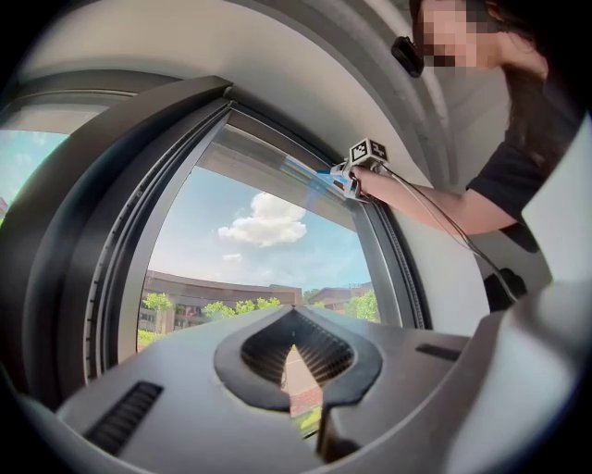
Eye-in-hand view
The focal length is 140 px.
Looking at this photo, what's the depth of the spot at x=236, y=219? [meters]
I'd say 0.378 m.
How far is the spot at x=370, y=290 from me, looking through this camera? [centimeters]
It's roughly 62.8 cm from the lens.
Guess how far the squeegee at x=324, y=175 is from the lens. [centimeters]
It's roughly 50.5 cm from the lens.
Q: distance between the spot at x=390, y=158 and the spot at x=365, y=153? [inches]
Roughly 18.3 in in a straight line.
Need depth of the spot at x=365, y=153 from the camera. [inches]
About 11.4 in from the camera.
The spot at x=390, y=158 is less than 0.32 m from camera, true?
no
